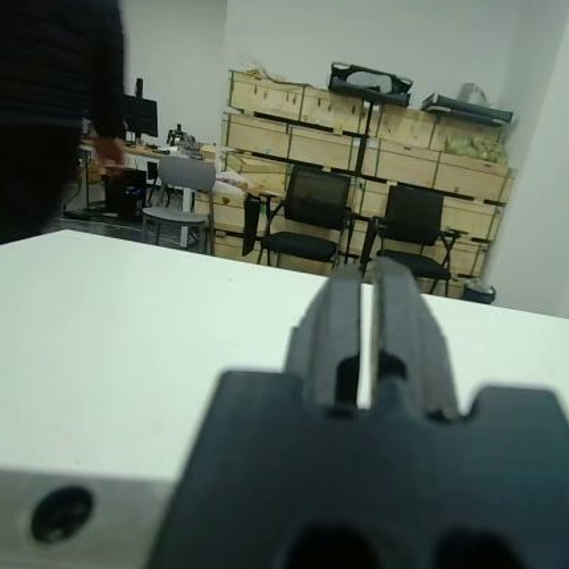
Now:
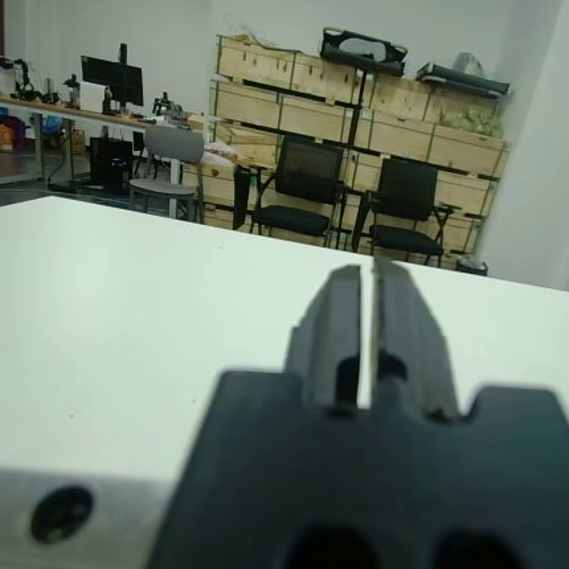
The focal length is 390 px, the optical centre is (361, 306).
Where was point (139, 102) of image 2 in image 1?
[154, 133]
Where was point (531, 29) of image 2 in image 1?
[533, 60]
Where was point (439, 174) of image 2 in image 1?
[446, 199]
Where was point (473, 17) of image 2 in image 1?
[476, 50]
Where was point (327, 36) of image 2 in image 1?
[335, 70]
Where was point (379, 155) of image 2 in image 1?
[385, 182]
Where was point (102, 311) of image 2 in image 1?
[111, 349]
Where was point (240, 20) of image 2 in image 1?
[252, 56]
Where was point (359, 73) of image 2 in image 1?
[366, 104]
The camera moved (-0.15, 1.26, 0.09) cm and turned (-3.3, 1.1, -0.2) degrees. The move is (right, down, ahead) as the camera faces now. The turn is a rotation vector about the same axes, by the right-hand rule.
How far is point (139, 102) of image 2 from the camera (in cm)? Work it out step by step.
In image 1: (154, 133)
Lens distortion: small
With the camera's turn undone = (154, 133) rotated by (3.3, -1.1, 0.2) degrees = (139, 103)
Disparity in y = 103 - 102 = 1 px, too small to triangulate
Estimated depth: about 310.4 cm
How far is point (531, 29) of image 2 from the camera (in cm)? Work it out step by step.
In image 1: (533, 60)
Lens distortion: small
With the camera's turn undone = (533, 60) rotated by (3.3, -1.1, 0.2) degrees = (532, 30)
Disparity in x = 532 - 531 = 1 px, too small to triangulate
Estimated depth: about 227.0 cm
